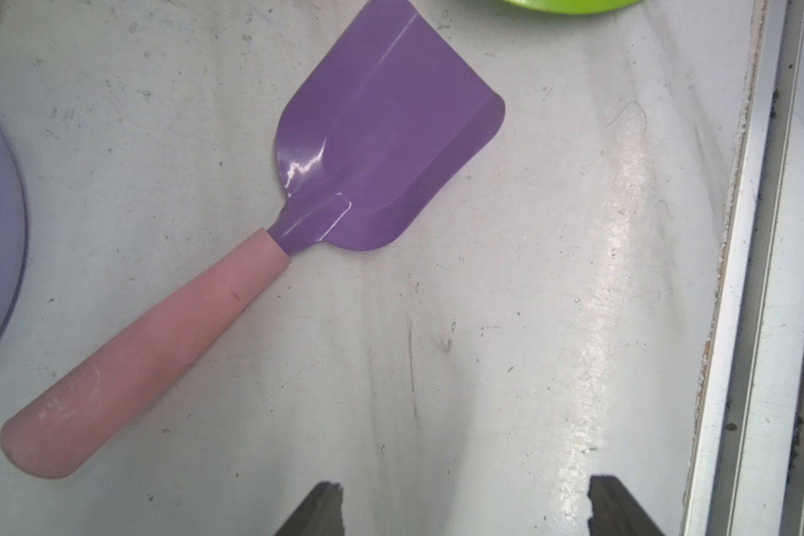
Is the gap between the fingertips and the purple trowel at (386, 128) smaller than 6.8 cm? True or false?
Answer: False.
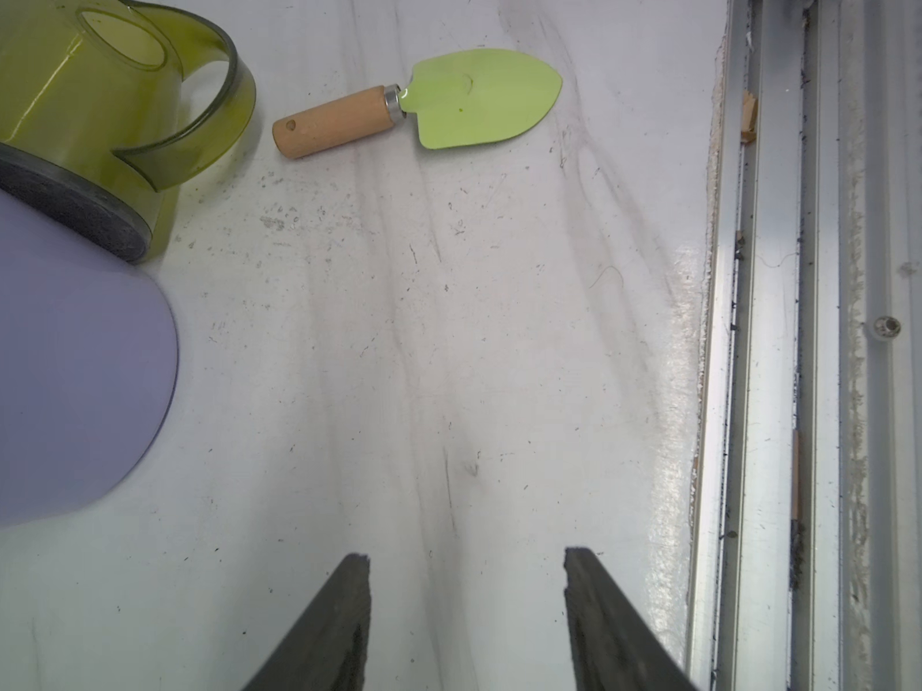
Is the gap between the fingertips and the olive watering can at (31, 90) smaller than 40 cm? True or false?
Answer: True.
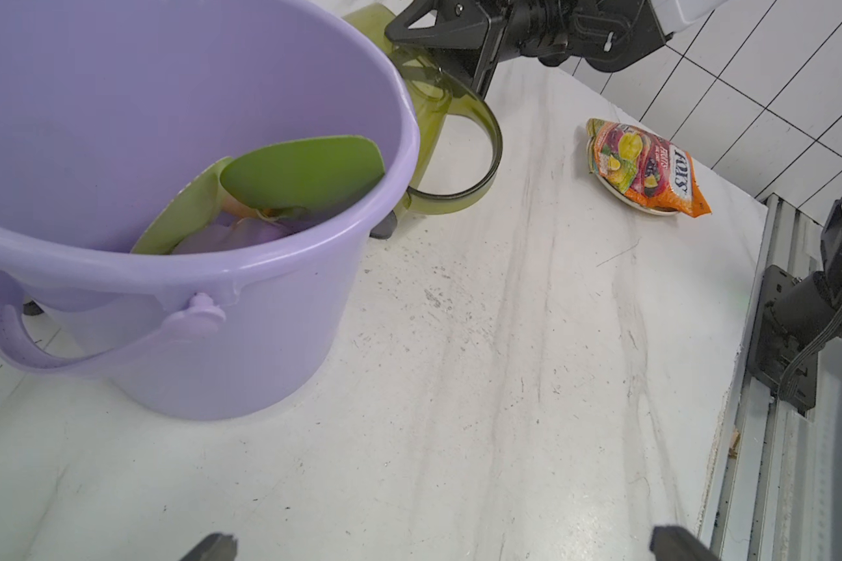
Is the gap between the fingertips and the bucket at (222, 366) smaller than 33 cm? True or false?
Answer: True.
